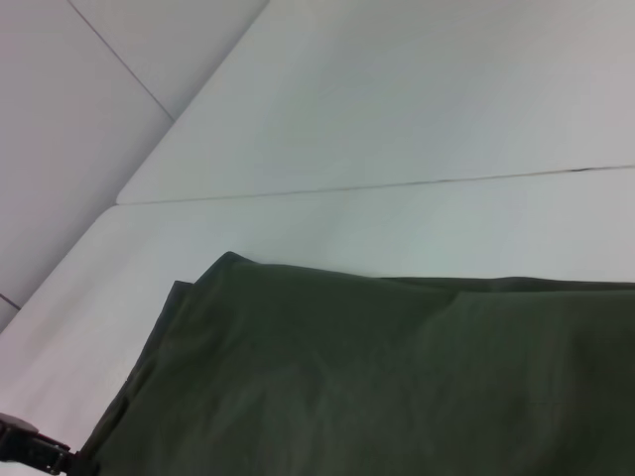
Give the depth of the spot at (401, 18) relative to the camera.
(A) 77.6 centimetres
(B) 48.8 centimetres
(A) 77.6 centimetres
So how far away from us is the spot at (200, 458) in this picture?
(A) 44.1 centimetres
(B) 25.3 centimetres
(A) 44.1 centimetres
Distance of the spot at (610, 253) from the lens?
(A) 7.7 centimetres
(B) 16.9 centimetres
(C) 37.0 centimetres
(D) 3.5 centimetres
(C) 37.0 centimetres
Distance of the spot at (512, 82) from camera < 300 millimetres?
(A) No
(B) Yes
(A) No
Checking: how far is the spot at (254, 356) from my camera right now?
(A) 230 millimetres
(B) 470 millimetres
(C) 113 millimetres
(B) 470 millimetres
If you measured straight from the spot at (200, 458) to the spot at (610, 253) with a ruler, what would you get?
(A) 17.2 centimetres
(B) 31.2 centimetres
(B) 31.2 centimetres
